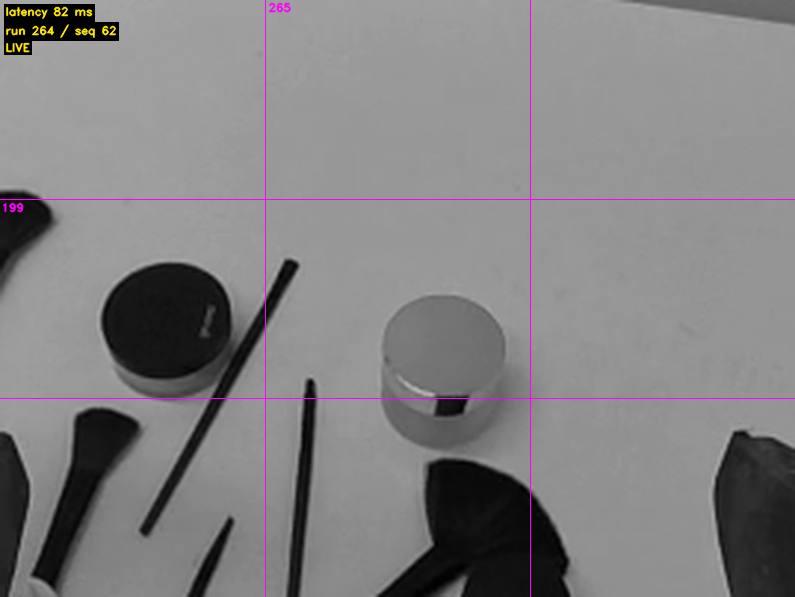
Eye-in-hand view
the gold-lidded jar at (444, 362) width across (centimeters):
5
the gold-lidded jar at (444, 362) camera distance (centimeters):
52
